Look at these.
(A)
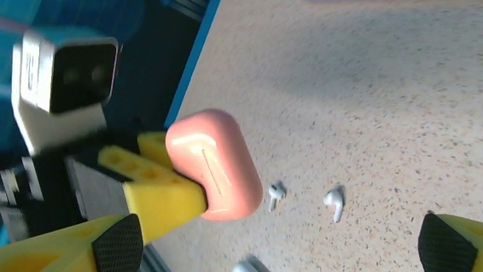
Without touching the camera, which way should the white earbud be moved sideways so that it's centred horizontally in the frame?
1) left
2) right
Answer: 1
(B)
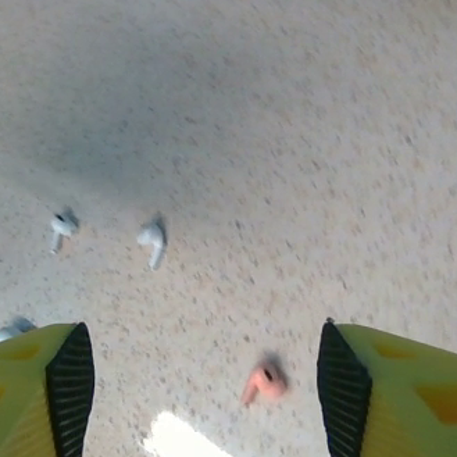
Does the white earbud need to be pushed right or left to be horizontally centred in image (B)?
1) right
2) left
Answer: 1
